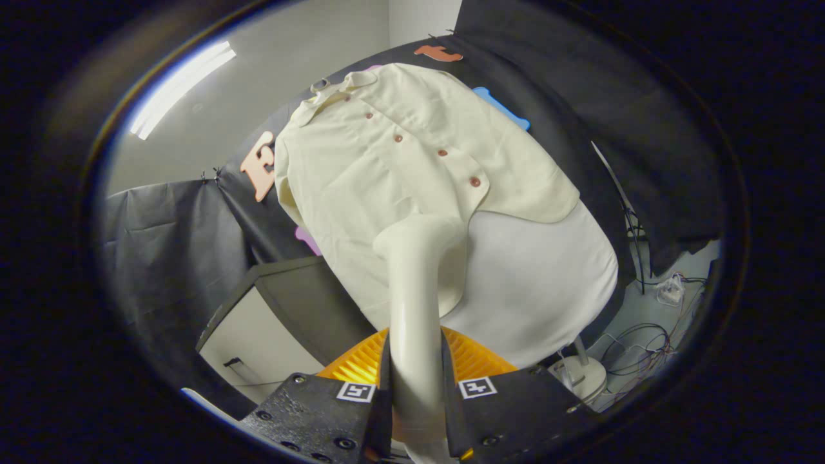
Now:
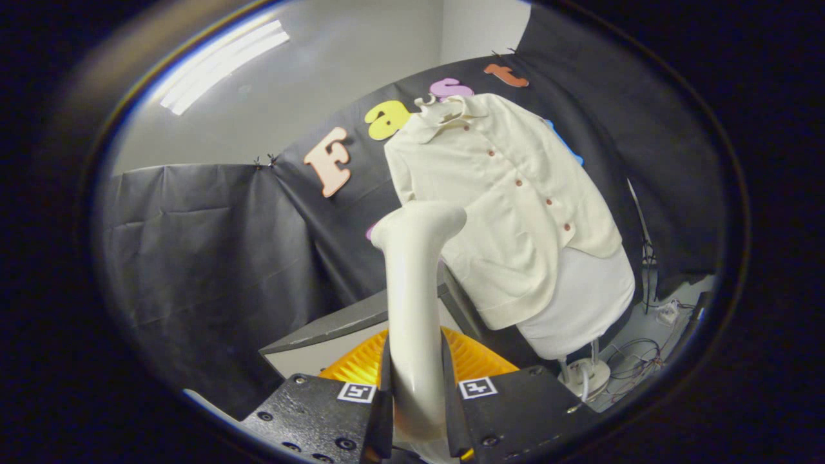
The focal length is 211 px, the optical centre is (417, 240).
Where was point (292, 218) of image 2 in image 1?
[231, 226]
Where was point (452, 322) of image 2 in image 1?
[275, 320]
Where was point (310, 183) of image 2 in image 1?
[246, 190]
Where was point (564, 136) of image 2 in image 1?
[503, 101]
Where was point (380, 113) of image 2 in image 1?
hidden
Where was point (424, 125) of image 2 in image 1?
[306, 108]
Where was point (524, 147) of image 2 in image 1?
[413, 101]
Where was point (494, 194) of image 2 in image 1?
[367, 158]
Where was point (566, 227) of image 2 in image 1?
[473, 181]
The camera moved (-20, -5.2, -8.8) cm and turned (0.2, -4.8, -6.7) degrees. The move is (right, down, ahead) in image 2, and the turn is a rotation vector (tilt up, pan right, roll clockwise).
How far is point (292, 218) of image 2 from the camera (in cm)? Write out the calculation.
In image 1: (231, 226)
Lens distortion: too large to triangulate
Depth ≈ 80.5 cm
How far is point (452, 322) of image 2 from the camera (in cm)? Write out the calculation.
In image 1: (275, 320)
Lens distortion: too large to triangulate
Depth ≈ 27.8 cm
